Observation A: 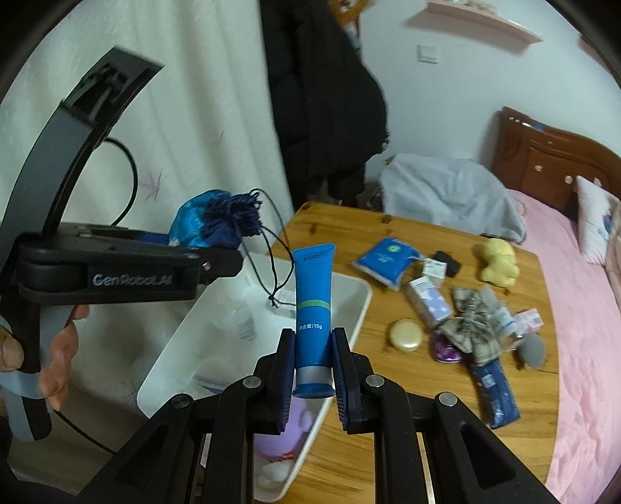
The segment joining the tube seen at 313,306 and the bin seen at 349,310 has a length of 24.4 centimeters.
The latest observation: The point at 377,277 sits 39.6 centimeters from the camera.
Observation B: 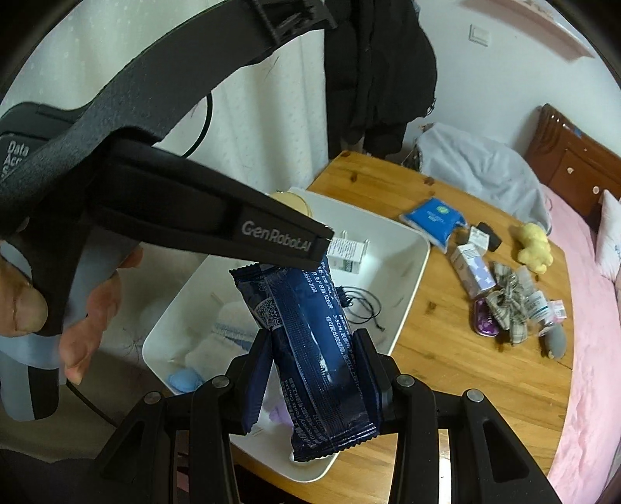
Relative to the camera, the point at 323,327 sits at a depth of 10.6 centimeters.
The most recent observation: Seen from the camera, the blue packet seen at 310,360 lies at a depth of 10.2 centimeters.
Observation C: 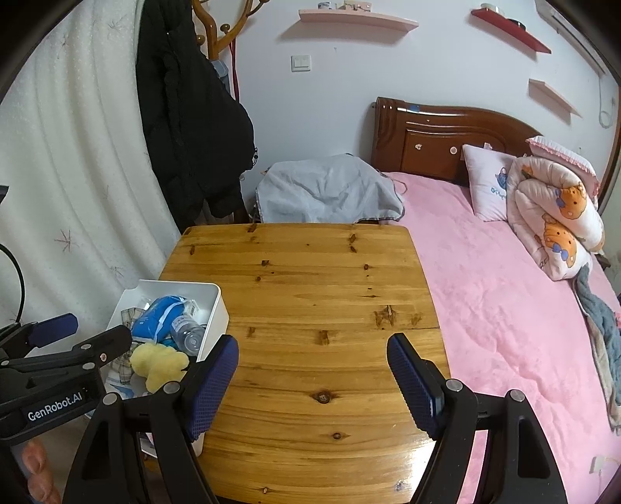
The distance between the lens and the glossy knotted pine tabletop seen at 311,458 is 27.1 centimeters.
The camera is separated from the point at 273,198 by 82.6 centimeters.
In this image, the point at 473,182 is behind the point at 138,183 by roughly 40.0 centimeters.
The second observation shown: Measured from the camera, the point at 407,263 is 31.1 centimeters away.
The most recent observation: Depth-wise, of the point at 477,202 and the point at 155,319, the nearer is the point at 155,319.
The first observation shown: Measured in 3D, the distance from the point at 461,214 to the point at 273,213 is 60.9 centimeters.
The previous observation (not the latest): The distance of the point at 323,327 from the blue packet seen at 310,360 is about 1.6 centimeters.
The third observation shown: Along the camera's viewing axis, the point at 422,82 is 75.4 centimeters out.
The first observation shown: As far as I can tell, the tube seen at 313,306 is 12.4 centimeters from the camera.
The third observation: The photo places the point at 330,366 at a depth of 37.1 centimeters.
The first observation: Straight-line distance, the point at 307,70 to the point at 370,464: 75.1 centimeters.
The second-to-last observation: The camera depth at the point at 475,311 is 29.4 centimeters.
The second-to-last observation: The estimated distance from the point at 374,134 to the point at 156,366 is 74.7 centimeters.
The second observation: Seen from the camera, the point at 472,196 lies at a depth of 43.9 centimeters.
